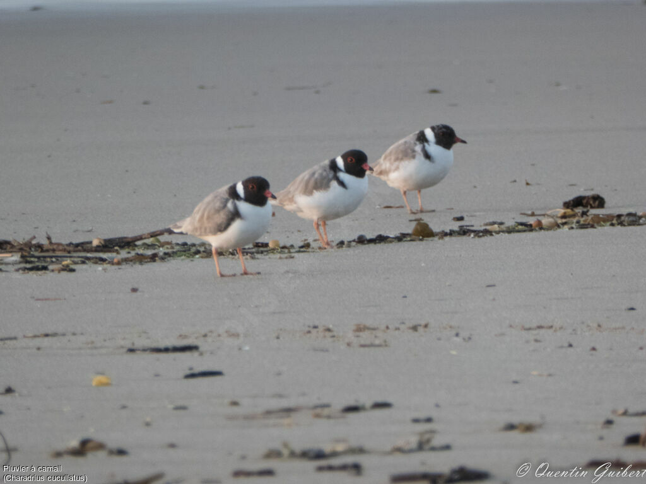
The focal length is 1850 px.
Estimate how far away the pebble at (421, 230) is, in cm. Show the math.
Edge pixels: (411, 233), (434, 233)
Physical span ≈ 16.5 cm
Apparent span = 434 - 411 = 23 px
Depth = focal length · physical span / apparent span = 1850 · 16.5 / 23 = 1327.2 cm
